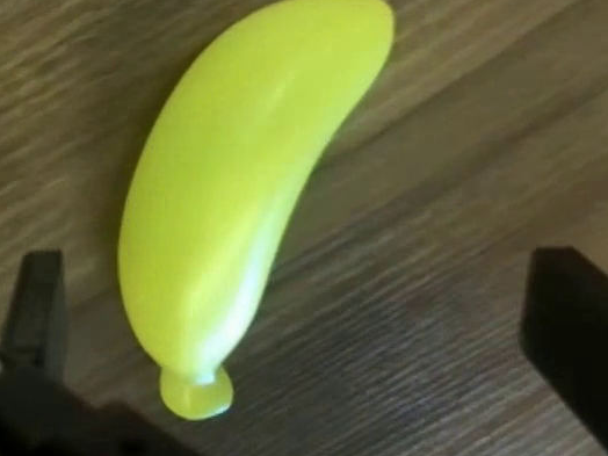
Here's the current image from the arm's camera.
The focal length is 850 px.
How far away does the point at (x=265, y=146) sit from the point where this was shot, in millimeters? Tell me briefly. Seen from the camera, the point at (x=265, y=146) lies at a depth of 171 millimetres.
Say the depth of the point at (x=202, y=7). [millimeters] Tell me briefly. The point at (x=202, y=7) has a depth from the camera of 178 millimetres.
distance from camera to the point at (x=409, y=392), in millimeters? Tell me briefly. Measured from the camera, the point at (x=409, y=392) is 244 millimetres away.
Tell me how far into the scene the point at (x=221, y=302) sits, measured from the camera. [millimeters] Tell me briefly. The point at (x=221, y=302) lies at roughly 179 millimetres from the camera.
